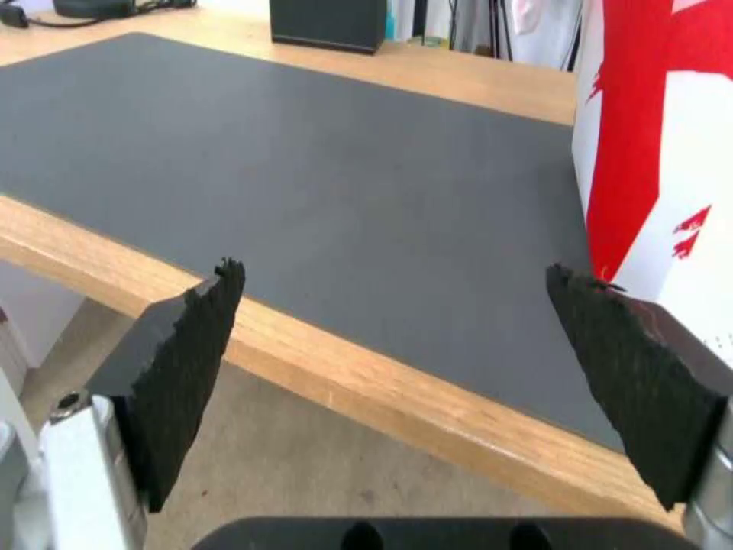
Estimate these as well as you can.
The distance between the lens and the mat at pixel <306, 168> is 392 mm.
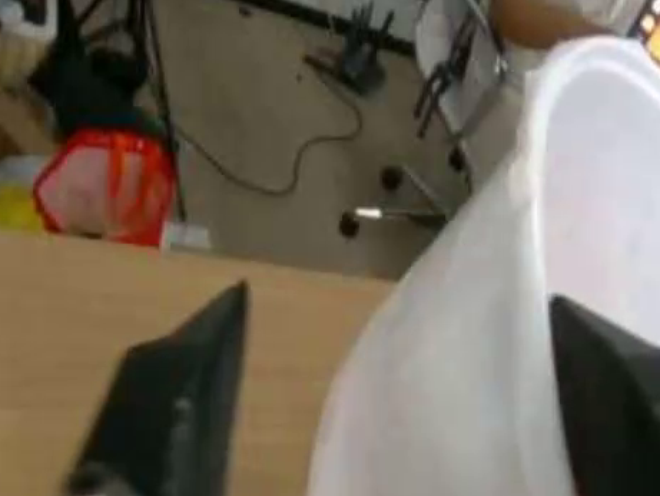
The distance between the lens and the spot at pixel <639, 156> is 194 mm.
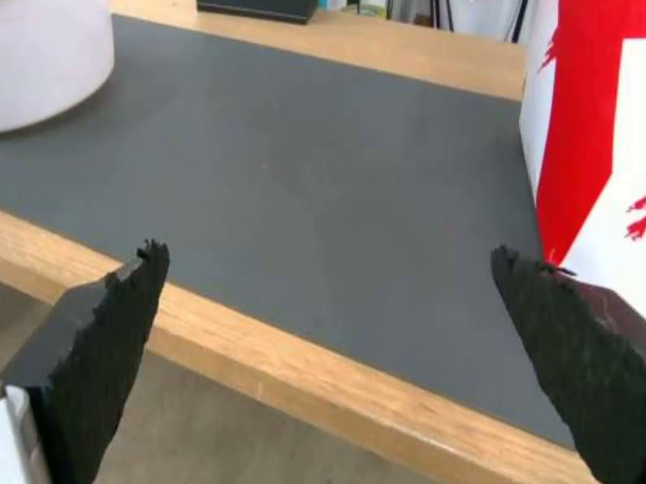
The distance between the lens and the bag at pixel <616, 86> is 218 mm.
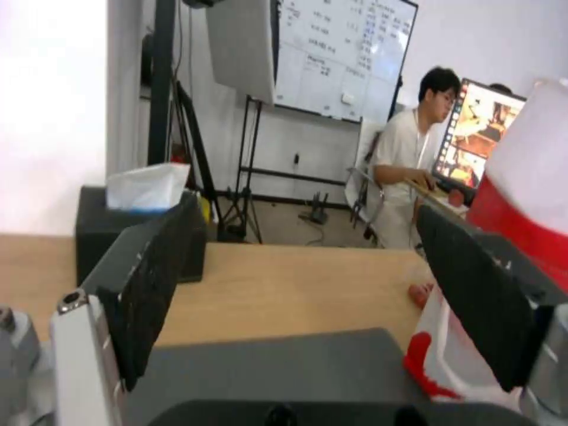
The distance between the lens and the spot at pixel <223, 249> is 669 mm.
